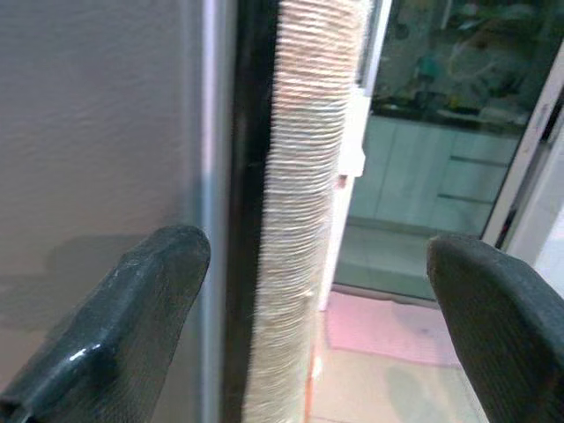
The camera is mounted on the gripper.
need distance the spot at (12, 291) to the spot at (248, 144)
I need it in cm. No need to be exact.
10cm
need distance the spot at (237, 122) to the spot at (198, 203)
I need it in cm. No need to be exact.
3cm
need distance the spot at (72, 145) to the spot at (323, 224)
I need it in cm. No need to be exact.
8cm
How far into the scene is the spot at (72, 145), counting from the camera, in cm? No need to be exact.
10cm
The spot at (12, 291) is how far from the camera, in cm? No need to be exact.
13cm
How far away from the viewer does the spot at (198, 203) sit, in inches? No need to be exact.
4in
